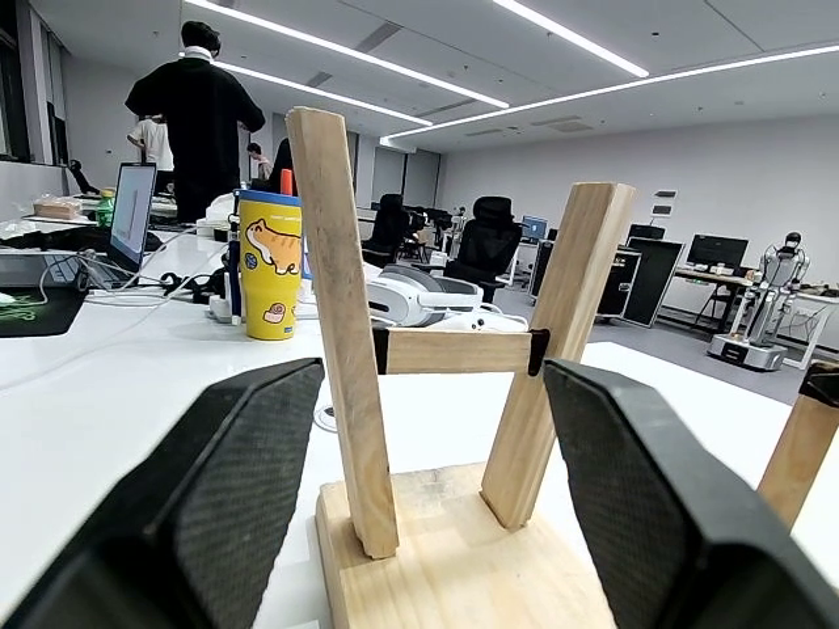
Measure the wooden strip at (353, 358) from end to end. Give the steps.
Actual span ≈ 21.2 cm
Edge pixels: (313, 110), (385, 556)
Apparent span = √((385 - 313)² + (556 - 110)²) = 452 px
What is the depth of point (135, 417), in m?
0.353
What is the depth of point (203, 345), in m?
0.543
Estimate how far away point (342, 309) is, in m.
0.177
